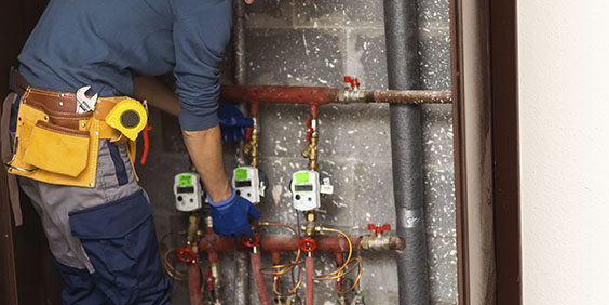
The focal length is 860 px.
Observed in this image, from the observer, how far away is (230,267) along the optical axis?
2.51 meters

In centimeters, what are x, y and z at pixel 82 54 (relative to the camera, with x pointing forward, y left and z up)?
(197, 50, 22)

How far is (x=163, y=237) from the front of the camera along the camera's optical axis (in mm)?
2541

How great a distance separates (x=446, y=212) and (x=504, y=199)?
207 mm

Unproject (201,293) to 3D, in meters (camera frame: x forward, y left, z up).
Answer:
(2.47, 0.29, -0.40)

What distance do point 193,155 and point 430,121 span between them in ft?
2.00

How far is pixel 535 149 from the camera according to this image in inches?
81.2

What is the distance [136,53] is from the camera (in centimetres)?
201

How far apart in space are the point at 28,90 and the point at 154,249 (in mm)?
489

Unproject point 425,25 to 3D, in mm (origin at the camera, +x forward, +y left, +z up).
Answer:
(2167, -309, 323)

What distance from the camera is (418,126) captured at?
217cm

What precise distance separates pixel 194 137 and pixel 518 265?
85cm

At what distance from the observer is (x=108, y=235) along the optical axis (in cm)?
205

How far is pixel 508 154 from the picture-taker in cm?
205

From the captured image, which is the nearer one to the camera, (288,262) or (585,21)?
(585,21)

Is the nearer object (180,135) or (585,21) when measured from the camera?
(585,21)

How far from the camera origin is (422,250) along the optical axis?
222cm

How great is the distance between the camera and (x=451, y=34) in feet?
5.34

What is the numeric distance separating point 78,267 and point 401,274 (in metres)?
0.81

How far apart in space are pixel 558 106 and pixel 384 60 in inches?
18.5

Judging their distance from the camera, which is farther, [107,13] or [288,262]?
[288,262]
